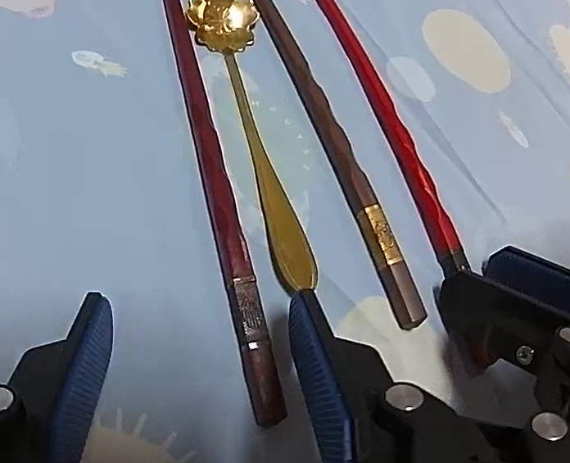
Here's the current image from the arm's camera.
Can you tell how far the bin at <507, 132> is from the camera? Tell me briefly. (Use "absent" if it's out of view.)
absent
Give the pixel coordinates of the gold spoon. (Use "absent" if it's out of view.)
<247, 123>
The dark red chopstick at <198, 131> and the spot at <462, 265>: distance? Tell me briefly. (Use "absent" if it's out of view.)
Estimated: 0.097 m.
